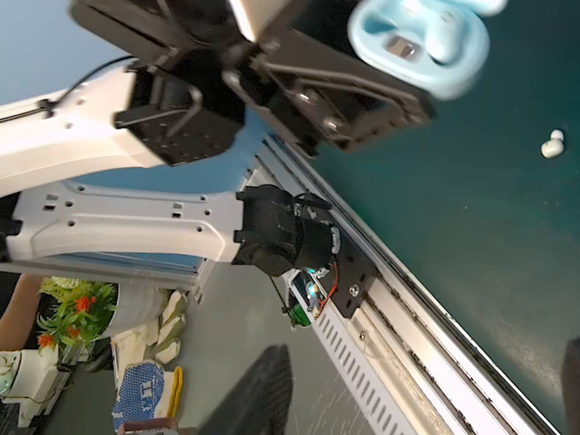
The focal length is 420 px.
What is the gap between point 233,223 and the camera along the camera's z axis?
0.49 metres

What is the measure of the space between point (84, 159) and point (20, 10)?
418 millimetres

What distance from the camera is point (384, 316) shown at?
52.3 cm

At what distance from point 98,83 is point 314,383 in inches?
16.44

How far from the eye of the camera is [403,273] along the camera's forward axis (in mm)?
505

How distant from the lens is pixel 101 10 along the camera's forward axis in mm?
247

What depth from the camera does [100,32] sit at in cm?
26.1

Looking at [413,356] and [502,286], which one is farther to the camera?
[413,356]

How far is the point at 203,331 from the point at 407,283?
1.537ft

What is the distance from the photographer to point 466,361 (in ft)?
1.36

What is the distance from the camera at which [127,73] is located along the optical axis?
0.32 m

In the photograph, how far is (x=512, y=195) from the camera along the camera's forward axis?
0.40 m

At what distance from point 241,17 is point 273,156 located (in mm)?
637

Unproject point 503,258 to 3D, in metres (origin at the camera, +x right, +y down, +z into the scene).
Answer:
(0.214, 0.042, 0.398)

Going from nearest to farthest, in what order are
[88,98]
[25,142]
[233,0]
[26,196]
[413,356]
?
[233,0]
[88,98]
[25,142]
[26,196]
[413,356]

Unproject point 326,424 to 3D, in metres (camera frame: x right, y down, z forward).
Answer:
(0.052, 0.224, 0.558)

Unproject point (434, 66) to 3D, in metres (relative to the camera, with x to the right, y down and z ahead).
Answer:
(0.050, -0.049, 0.135)

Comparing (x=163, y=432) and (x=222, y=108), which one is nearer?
(x=222, y=108)

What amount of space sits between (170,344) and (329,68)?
0.82m

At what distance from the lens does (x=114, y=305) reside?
87.6 cm

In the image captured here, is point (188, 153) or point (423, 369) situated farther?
point (423, 369)

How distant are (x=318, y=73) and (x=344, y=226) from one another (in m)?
0.44

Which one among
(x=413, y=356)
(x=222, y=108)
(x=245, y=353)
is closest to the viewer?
(x=222, y=108)
